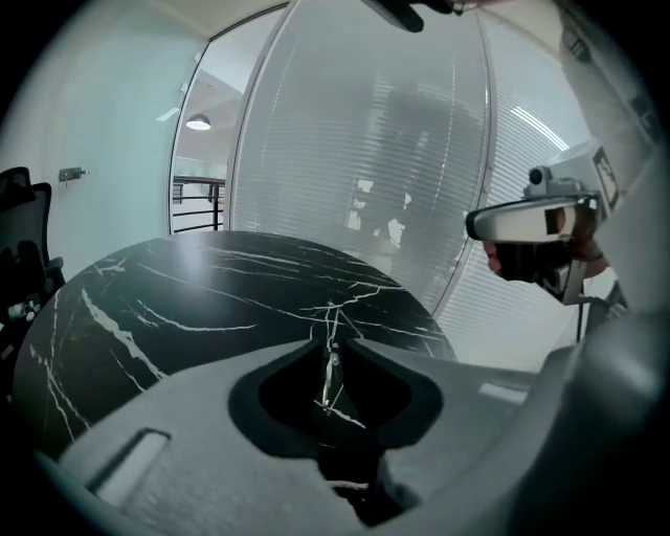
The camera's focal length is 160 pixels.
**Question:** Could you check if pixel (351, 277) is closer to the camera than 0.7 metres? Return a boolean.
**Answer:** True

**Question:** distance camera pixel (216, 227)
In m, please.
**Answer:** Depth: 1.795 metres.

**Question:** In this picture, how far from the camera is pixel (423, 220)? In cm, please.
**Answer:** It's 54.0 centimetres away.

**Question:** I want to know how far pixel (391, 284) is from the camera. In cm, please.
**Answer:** Roughly 41.3 centimetres.

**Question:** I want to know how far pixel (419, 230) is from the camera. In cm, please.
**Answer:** It's roughly 55.5 centimetres from the lens.

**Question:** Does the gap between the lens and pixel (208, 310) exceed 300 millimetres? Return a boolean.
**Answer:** False

